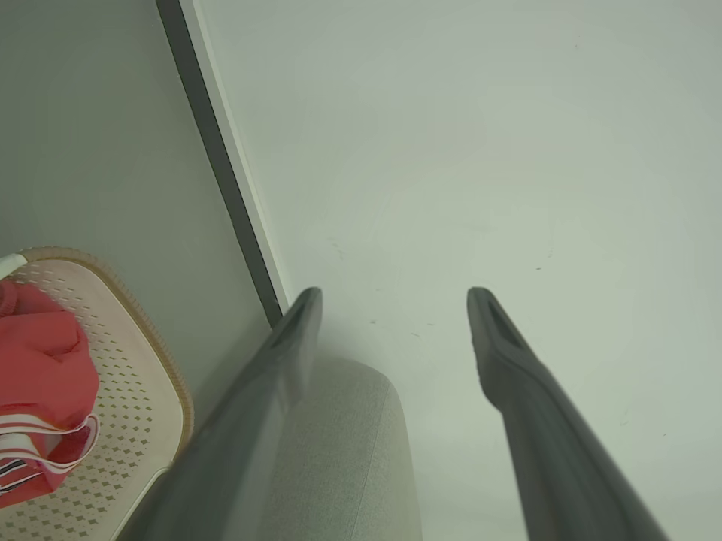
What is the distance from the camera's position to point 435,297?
28.07 inches

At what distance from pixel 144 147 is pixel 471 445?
954 millimetres

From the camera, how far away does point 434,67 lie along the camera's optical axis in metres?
0.53

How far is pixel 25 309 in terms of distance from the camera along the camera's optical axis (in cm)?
33.6

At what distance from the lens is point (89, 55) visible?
1.653 ft

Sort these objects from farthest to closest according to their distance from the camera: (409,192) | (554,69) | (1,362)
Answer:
(409,192) > (554,69) > (1,362)

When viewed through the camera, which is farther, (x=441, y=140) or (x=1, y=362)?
(x=441, y=140)

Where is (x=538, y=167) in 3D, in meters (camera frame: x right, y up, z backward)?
(0.279, 0.162, -0.558)

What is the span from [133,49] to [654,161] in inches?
31.60

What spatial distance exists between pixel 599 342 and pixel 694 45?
514mm

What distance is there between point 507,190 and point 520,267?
0.15 metres

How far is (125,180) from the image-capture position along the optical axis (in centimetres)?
55.5

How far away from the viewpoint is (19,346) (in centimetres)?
31.8

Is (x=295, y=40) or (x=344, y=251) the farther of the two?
(x=344, y=251)

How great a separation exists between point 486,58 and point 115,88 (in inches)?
20.67

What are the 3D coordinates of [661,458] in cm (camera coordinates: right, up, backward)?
(75.2, -47.2, -80.7)

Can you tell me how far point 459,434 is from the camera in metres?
0.90

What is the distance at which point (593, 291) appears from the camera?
0.64 metres

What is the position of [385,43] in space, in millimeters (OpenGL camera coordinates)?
(35, 322, -523)

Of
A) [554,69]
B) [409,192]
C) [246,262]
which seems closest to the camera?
[554,69]

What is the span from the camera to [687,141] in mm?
492

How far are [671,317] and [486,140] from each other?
499 mm

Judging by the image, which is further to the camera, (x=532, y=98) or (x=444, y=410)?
(x=444, y=410)
